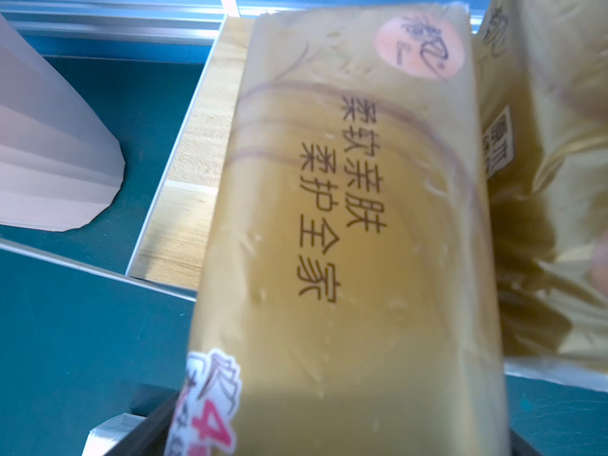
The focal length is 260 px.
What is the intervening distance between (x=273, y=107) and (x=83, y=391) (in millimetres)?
395

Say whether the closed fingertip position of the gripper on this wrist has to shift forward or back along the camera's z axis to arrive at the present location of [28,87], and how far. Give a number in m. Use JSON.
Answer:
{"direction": "forward", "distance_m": 0.153}

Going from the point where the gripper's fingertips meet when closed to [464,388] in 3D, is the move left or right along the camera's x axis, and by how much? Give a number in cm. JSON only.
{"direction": "right", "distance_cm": 3.0}

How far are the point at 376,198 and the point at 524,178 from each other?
55mm

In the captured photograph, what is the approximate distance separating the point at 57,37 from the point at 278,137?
1.724 feet

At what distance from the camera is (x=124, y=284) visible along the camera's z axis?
1.083 ft

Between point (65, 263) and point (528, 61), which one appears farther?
point (65, 263)

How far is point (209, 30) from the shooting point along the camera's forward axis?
0.341m

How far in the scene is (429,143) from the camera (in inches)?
2.85

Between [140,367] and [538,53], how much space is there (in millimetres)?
403

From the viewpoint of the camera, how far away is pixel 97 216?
1.169 feet

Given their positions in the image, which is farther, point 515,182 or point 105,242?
point 105,242

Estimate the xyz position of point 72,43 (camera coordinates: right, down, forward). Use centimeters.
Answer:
(-33.2, -25.0, 40.3)

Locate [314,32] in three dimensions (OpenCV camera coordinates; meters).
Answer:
(0.004, -0.061, 0.088)

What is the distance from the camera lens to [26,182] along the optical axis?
0.258m

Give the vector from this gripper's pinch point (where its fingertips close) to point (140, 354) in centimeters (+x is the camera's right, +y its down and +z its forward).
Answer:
(-19.8, 8.5, 21.4)

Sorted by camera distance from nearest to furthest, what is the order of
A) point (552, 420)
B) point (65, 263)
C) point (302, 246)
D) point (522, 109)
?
point (302, 246)
point (522, 109)
point (552, 420)
point (65, 263)

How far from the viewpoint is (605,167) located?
0.061 m

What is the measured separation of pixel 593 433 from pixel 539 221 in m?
0.336

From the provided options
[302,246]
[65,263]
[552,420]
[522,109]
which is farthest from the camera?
[65,263]

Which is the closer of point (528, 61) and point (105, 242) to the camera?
point (528, 61)

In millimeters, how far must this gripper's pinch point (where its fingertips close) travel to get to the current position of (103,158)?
365

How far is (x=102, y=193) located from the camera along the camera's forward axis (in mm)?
333

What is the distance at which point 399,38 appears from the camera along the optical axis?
0.085m

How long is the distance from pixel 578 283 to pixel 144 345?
376mm

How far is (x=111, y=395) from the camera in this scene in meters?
0.300

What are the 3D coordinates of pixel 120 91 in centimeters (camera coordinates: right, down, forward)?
(-26.8, -18.7, 40.2)
